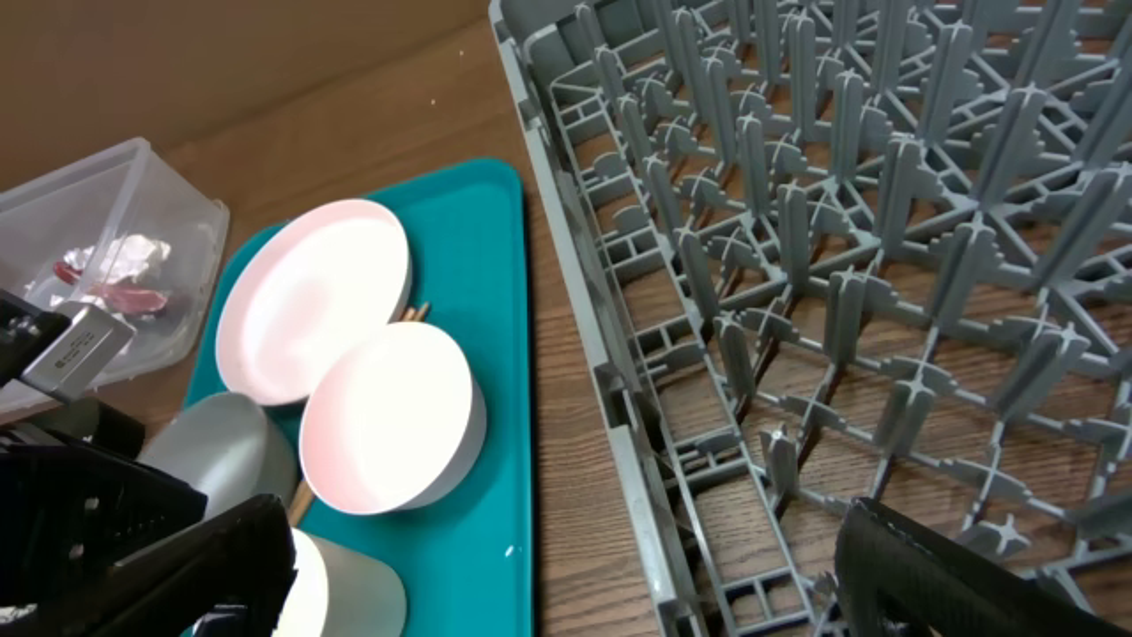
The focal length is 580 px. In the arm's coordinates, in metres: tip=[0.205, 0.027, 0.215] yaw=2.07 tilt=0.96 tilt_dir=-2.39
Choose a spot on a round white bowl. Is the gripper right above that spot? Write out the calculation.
Round white bowl: at (321, 289)
Going straight down, the gripper lands at: (688, 580)
Offset right in the image ≈ -0.297 m
Offset up in the image ≈ 0.232 m
Image right, in the arm's axes = (cos(yaw), sin(yaw)) = (cos(2.07), sin(2.07)) = (-0.479, 0.878)
Image up, in the arm's axes = (-sin(yaw), cos(yaw)) = (-0.878, -0.479)
Move = offset right × image right + offset up × image up = -0.297 × (-0.479, 0.878) + 0.232 × (-0.878, -0.479) = (-0.061, -0.372) m
Goal = tip + move = (0.205, 0.027) + (-0.061, -0.372) = (0.144, -0.345) m
Length of the move = √((-0.061)² + (-0.372)²) = 0.377 m
Lined up (within 0.02 m)? 0.377 ≥ 0.02, so no
